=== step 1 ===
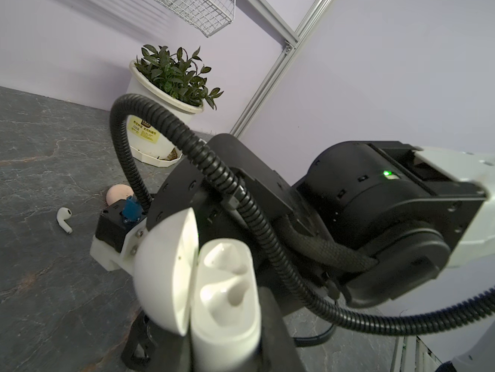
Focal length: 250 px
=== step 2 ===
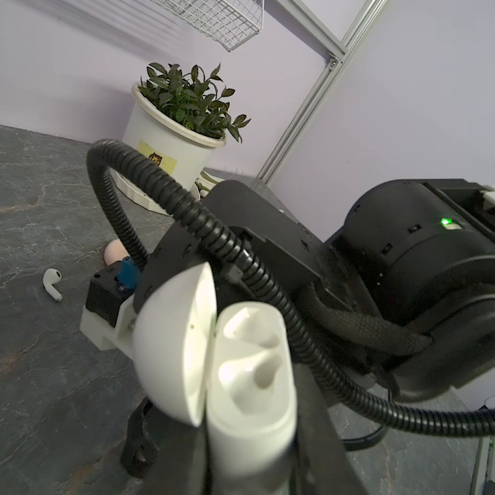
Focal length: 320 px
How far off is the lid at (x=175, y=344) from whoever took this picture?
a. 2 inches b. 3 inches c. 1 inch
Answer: b
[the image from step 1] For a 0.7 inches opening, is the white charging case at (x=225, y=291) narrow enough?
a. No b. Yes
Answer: a
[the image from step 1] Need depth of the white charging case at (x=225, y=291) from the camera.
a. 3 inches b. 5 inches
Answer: a
